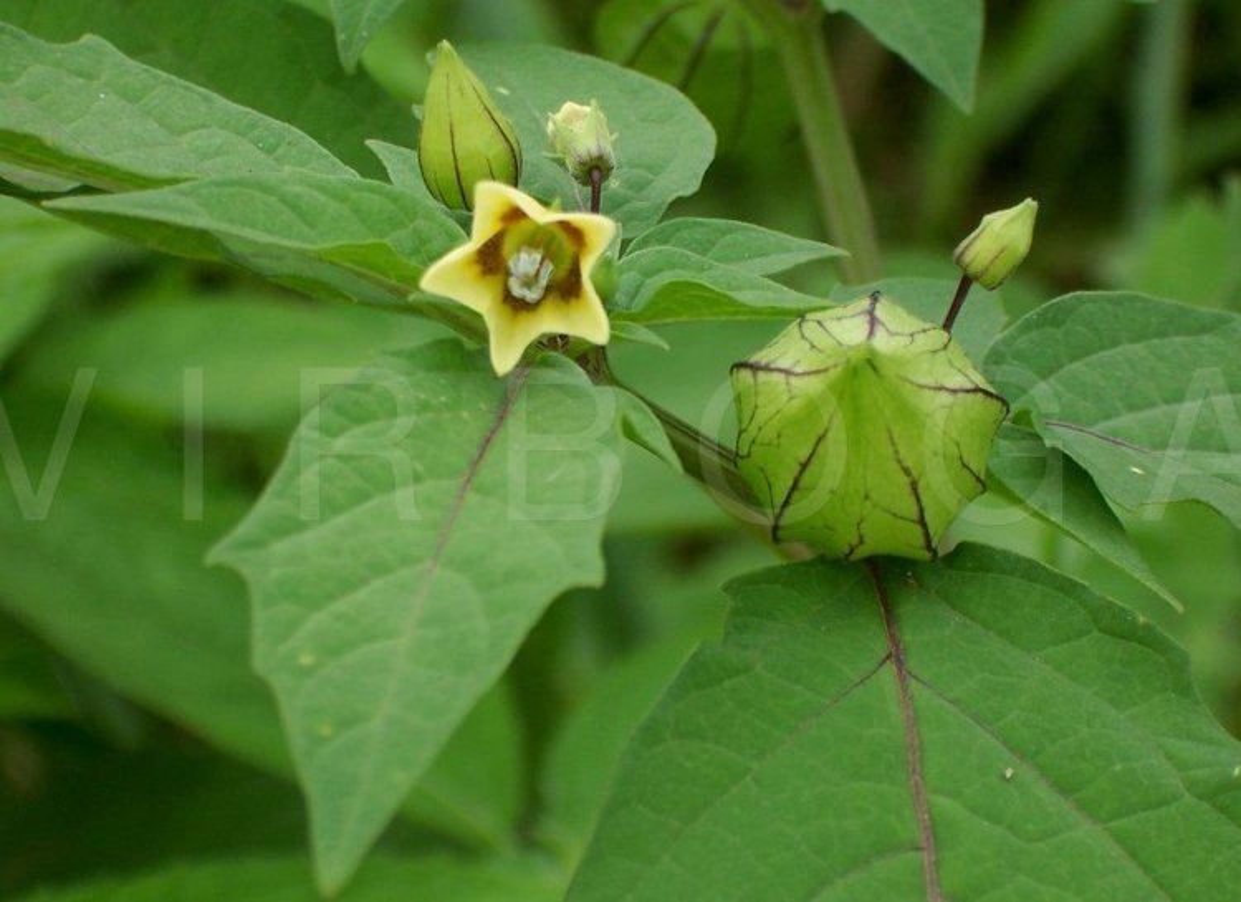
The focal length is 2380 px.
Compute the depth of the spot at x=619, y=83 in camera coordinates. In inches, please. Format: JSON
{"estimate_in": 9.7}
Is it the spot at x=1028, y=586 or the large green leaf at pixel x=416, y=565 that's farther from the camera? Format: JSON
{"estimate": "spot at x=1028, y=586"}
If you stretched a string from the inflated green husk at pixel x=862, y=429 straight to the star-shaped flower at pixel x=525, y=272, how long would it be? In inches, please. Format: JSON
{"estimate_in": 1.3}
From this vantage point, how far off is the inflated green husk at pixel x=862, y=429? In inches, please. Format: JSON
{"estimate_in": 8.3}
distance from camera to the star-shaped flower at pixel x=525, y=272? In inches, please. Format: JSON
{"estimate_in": 8.5}
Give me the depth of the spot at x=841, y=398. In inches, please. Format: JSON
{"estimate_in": 8.3}
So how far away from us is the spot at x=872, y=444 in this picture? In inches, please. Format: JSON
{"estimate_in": 8.3}
